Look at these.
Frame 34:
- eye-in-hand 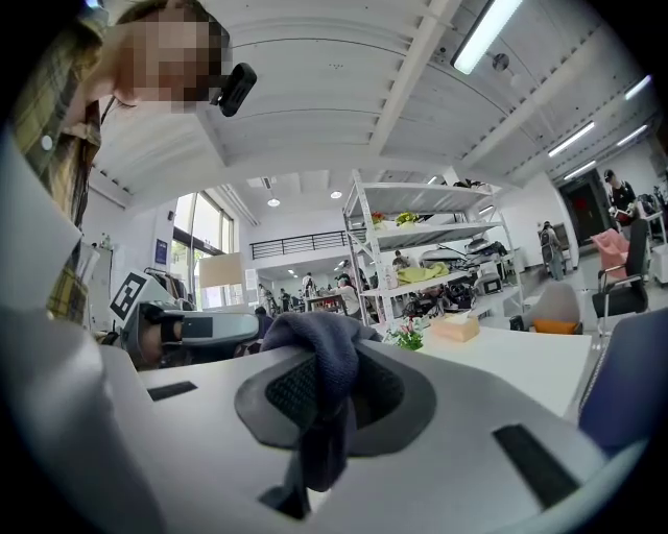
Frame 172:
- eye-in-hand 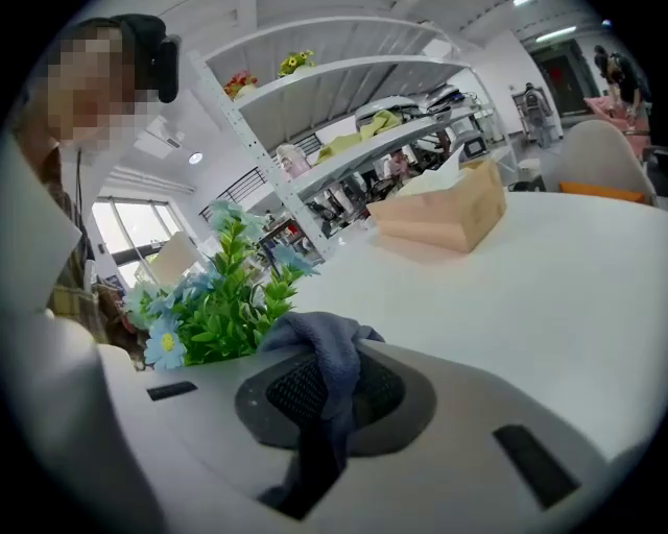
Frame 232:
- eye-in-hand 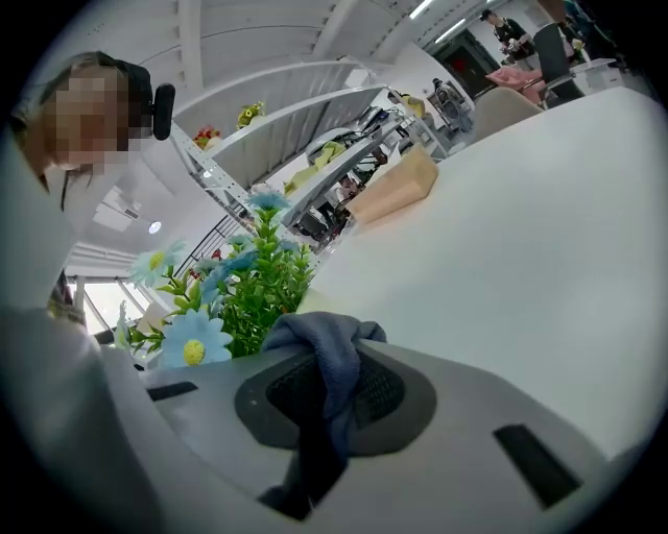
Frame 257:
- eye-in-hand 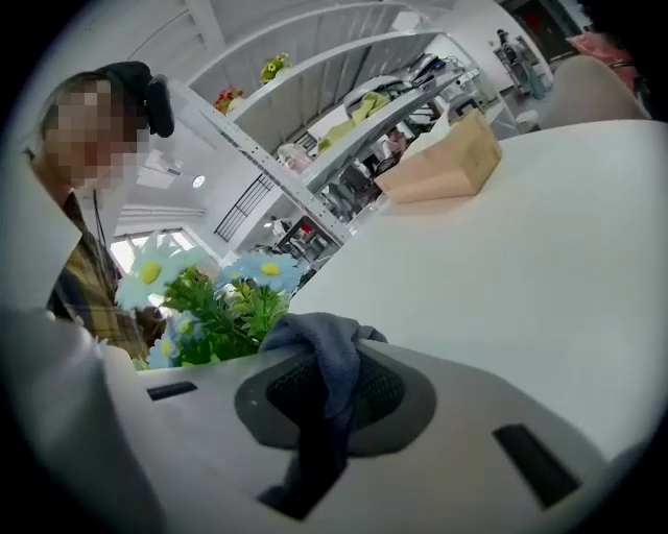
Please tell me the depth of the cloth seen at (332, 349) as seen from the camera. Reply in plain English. The camera sees the cloth seen at (332, 349) at a depth of 0.08 meters.
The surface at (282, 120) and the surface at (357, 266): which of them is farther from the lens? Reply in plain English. Between the surface at (282, 120) and the surface at (357, 266), the one lying at greater depth is the surface at (282, 120).
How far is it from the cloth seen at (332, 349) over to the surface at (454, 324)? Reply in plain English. The 3D distance between the cloth seen at (332, 349) and the surface at (454, 324) comes to 0.09 meters.
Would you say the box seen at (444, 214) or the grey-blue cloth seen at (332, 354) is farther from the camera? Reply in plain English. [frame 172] Of the box seen at (444, 214) and the grey-blue cloth seen at (332, 354), the one sitting further away is the box.
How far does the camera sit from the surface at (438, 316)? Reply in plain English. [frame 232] The photo places the surface at (438, 316) at a depth of 0.11 meters.
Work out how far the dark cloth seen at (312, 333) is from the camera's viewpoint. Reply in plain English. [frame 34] The photo places the dark cloth seen at (312, 333) at a depth of 0.09 meters.
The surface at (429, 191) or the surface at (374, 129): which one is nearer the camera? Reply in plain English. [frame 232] For the surface at (429, 191) versus the surface at (374, 129), closer to the camera is the surface at (429, 191).
